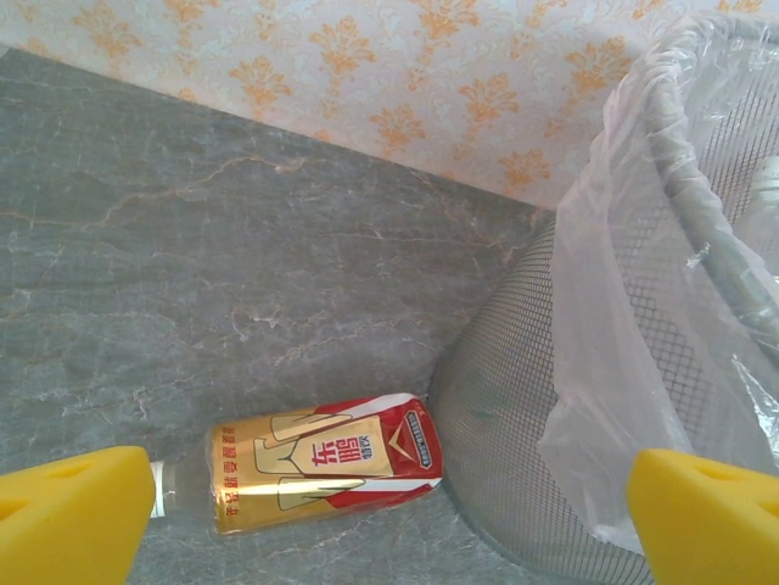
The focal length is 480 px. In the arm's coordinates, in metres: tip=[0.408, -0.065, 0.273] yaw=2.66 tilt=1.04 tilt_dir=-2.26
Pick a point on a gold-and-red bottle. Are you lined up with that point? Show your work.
Gold-and-red bottle: at (321, 462)
Where the gripper would land, going straight down: (262, 551)
Offset right in the picture: about 0.022 m
Offset up in the picture: about 0.043 m
Picture right, in the arm's axes = (cos(yaw), sin(yaw)) = (cos(2.66), sin(2.66)) = (-0.886, 0.463)
Picture up, in the arm's axes = (-sin(yaw), cos(yaw)) = (-0.463, -0.886)
Move = offset right * picture right + offset up * picture up = 0.022 * (-0.886, 0.463) + 0.043 * (-0.463, -0.886) = (-0.039, -0.028) m
Goal = tip + move = (0.408, -0.065) + (-0.039, -0.028) = (0.369, -0.093) m
Length of the move = sqrt((-0.039)^2 + (-0.028)^2) = 0.048 m
Lined up (within 0.02 m)? 0.048 >= 0.02, so no
